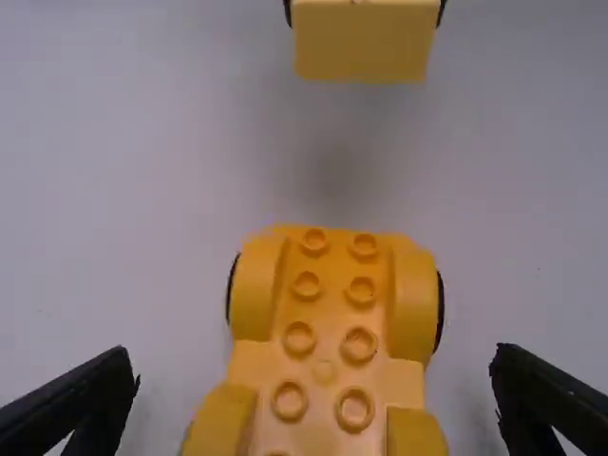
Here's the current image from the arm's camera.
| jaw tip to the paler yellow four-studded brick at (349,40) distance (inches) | 3.2 |
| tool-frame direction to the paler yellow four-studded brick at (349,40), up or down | up |
